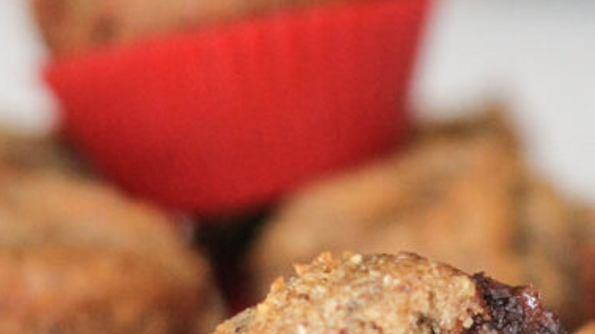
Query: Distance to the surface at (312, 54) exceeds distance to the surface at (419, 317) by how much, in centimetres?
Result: 9.1
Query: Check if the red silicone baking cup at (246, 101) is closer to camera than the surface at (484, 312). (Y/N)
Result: N
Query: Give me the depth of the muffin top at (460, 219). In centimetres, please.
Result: 33.3
